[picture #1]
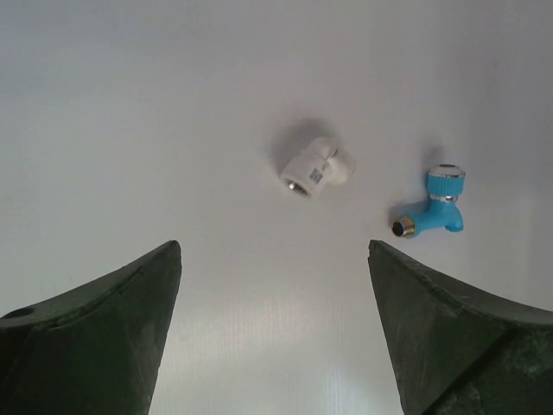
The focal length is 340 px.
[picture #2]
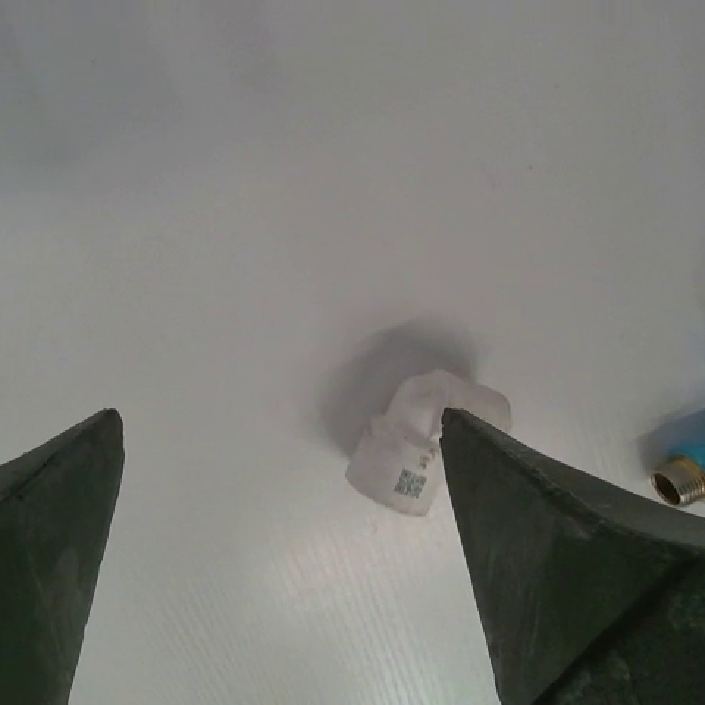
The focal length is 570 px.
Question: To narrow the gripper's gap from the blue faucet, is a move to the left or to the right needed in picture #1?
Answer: Right.

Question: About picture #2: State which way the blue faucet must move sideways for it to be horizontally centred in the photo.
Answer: Left.

